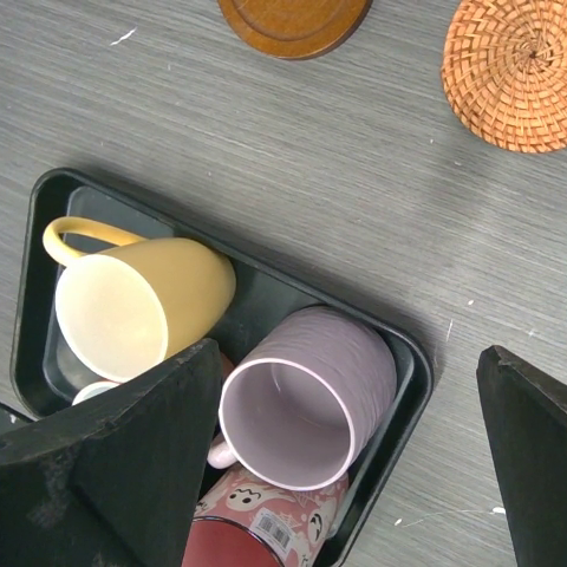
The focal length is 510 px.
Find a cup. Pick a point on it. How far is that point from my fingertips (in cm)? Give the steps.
Where the fingertips would meet: pixel (348, 352), depth ≈ 14.9 cm
Cup: pixel (286, 410), depth ≈ 37.9 cm
Ahead = object depth - fingertip depth = 37.9 - 14.9 = 23.0 cm
Right of the fingertips ≈ -5.1 cm
Down from the fingertips ≈ 7.1 cm
Total distance = √(ahead² + right² + down²) = √(23.0² + (-5.1)² + 7.1²) = 24.6 cm
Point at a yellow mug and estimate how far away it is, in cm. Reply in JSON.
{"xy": [144, 292], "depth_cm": 29.4}
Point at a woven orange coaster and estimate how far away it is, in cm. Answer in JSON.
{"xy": [540, 62], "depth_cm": 28.9}
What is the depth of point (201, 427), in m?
0.13
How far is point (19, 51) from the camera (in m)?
0.39
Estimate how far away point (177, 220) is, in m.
0.37
